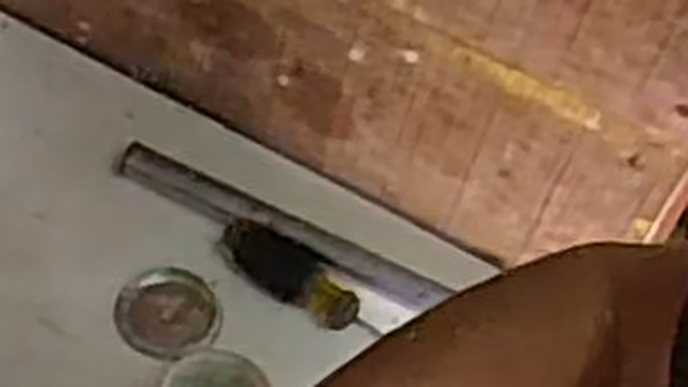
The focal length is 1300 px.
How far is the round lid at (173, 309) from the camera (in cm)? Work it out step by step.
Edges: (111, 314), (221, 314)
Actual size ≈ 7.6 cm
Apparent size = 221 - 111 = 110 px
Distance = focal length * actual size / apparent size = 1300 * 7.6 / 110 = 89.8 cm
